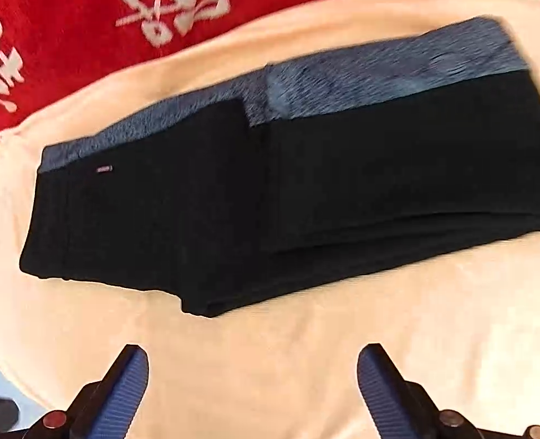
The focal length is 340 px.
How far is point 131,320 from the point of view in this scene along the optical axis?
339mm

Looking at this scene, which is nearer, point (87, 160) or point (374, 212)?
point (374, 212)

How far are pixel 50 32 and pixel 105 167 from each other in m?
0.201

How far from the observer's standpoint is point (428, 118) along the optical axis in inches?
7.95

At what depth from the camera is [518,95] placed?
6.97 inches

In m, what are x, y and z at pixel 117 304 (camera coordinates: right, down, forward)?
(-0.172, 0.094, 0.351)

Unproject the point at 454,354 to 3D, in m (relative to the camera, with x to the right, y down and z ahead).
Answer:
(0.131, 0.090, 0.202)

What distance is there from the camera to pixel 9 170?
49.9cm

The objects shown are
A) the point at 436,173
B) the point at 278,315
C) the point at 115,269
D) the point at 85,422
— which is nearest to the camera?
the point at 85,422

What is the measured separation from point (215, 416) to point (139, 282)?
15.2cm

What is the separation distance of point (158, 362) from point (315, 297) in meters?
0.183

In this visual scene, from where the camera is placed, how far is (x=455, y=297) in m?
0.209

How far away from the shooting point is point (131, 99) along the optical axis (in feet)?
1.320

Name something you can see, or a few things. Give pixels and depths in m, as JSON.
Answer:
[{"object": "pants", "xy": [293, 182], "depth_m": 0.231}]

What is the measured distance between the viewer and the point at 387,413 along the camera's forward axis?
8.3 centimetres

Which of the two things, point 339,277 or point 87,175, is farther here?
point 87,175

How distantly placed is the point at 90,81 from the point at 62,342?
366 mm

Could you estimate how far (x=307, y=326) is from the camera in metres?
0.250
